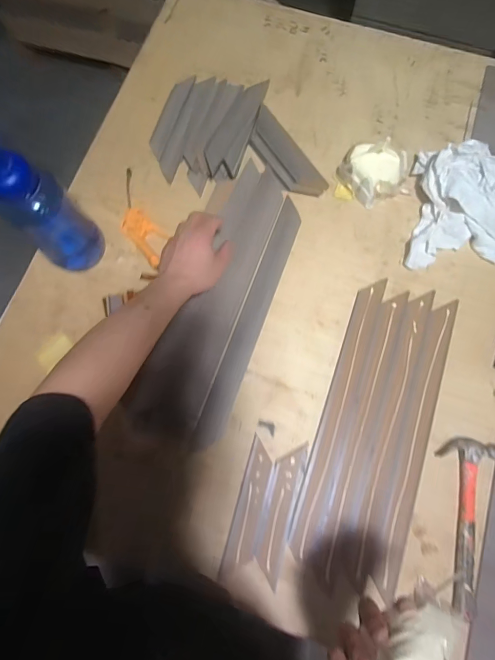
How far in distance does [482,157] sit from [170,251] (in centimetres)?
63.8

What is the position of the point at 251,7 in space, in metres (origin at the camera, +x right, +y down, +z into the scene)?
(0.010, -0.776, 0.870)

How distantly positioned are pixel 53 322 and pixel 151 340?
0.370 metres

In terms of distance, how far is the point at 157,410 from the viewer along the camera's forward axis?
2.009ft

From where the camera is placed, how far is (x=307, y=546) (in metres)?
0.581

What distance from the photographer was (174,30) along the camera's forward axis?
0.851 meters

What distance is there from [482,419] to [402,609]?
0.400 m

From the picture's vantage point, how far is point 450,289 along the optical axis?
698 mm

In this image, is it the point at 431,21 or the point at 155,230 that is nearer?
the point at 155,230

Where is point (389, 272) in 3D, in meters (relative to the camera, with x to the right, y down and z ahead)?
(0.275, -0.111, 0.702)

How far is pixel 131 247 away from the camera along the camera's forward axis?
707mm

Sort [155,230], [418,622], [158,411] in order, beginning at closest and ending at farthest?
[418,622]
[158,411]
[155,230]

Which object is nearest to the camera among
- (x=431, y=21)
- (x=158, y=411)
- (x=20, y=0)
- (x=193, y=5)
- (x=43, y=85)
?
(x=158, y=411)

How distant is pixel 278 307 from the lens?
0.686 meters

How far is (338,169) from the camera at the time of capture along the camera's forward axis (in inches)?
29.58

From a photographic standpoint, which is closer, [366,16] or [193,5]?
[193,5]

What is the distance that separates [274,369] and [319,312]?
0.140 metres

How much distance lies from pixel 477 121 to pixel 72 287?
36.82 inches

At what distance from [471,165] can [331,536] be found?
72.0 cm

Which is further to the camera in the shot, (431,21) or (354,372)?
(431,21)

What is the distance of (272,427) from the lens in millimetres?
631

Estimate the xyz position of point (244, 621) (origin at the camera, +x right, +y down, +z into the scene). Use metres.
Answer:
(-0.006, 0.577, 0.716)

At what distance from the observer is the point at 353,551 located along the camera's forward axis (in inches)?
22.78
